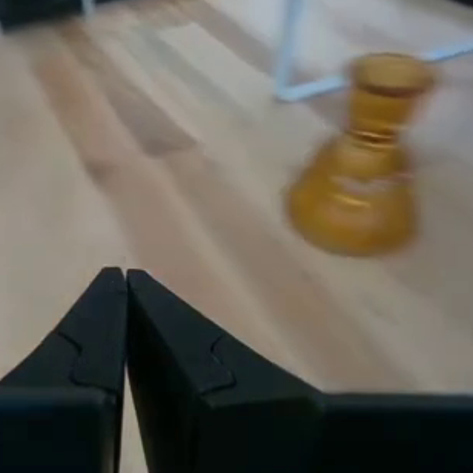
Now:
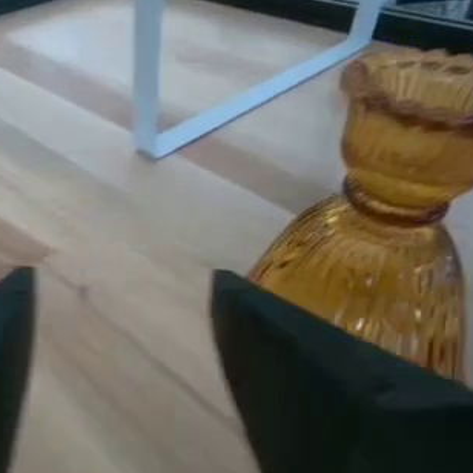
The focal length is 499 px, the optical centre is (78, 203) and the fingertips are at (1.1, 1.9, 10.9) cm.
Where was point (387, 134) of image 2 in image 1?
[361, 94]
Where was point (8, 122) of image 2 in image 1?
[191, 63]
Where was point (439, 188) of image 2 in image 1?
[385, 123]
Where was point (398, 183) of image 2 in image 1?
[365, 120]
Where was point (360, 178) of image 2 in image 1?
[351, 116]
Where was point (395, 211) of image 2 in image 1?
[367, 134]
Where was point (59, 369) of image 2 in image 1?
[188, 194]
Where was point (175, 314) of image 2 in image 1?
[260, 185]
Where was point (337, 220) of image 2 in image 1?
[340, 139]
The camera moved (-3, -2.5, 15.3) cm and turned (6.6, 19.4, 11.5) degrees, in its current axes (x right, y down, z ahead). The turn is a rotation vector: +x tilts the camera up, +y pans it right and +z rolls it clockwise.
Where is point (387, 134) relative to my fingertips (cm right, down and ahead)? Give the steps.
Same point in image 1: (361, 94)
Lens distortion: small
With the camera's turn undone = (361, 94) rotated by (-6.6, -19.4, -11.5) degrees = (147, 130)
Parallax in x = 147 − 387 = -240 px
Pixels from centre = 147 − 78 = 69 px
Depth = (focal length × move right − pixels from centre × move ahead) / parallax = (499 × (-3) − 69 × 15.3) / (-240) = (-1497 − 1055.7) / (-240) = -2552.7 / (-240) = 10.6 cm
Right of the camera = (x − centre x) × depth / focal length = (387 − 78) × 10.6 / 499 = 6.6 cm
Down from the camera = (y − centre y) × depth / focal length = (134 − 203) × 10.6 / 499 = -1.5 cm
From the fingertips = (right, down, depth) − fingertips = (6.6, -1.5, 10.6) − (1.1, 1.9, 10.9) = (5.5, -3.4, -0.3) cm
Between the fingers? no
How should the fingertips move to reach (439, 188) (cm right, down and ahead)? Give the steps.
Same point in image 1: (385, 123)
Lens distortion: small
With the camera's turn undone = (385, 123) rotated by (-6.6, -19.4, -11.5) degrees = (171, 152)
Parallax in x = 171 − 439 = -268 px
Pixels from centre = 171 − 78 = 93 px
Depth = (focal length × move right − pixels from centre × move ahead) / parallax = (499 × (-3) − 93 × 15.3) / (-268) = (-1497 − 1422.9) / (-268) = -2919.9 / (-268) = 10.9 cm
Right of the camera = (x − centre x) × depth / focal length = (439 − 78) × 10.9 / 499 = 7.9 cm
Down from the camera = (y − centre y) × depth / focal length = (188 − 203) × 10.9 / 499 = -0.3 cm
From the fingertips = (right, down, depth) − fingertips = (7.9, -0.3, 10.9) − (1.1, 1.9, 10.9) = (6.8, -2.2, 0.0) cm
Between the fingers? no
